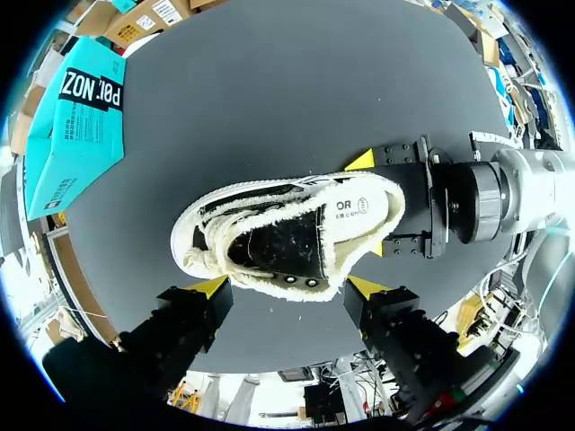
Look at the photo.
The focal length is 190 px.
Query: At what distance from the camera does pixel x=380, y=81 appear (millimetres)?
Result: 193 mm
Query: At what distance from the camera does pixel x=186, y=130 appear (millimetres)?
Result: 204 mm
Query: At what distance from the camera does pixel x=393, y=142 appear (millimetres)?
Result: 208 mm
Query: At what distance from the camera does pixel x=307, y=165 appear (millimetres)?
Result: 214 mm
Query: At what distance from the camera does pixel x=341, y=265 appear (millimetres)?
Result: 153 mm
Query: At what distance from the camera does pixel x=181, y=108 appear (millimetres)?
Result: 198 mm
